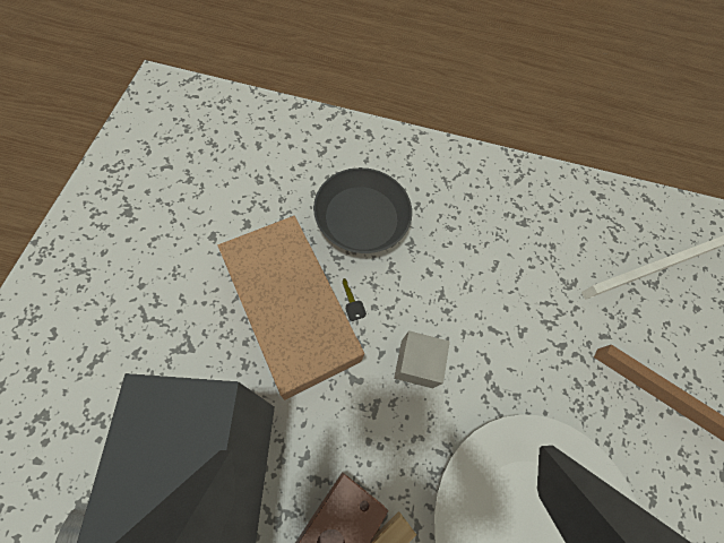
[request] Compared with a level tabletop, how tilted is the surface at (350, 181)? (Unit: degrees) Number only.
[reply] 57
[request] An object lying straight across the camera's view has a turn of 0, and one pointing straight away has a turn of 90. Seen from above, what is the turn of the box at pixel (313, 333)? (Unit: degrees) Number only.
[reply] 63
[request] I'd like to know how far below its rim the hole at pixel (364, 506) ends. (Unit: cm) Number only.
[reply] 0.9
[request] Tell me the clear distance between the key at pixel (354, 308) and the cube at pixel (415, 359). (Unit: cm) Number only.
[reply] 4.6
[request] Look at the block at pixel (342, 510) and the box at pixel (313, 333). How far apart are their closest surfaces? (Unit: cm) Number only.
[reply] 8.2
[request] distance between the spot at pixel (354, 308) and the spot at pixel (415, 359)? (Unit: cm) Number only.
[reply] 9.0
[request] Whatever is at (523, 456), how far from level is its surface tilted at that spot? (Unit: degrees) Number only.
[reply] 21
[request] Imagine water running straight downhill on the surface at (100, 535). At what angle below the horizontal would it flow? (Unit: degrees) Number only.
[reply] 0
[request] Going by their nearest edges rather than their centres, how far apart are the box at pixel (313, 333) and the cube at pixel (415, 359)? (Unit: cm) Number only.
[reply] 3.6
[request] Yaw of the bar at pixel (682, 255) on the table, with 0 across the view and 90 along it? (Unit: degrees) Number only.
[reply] 21
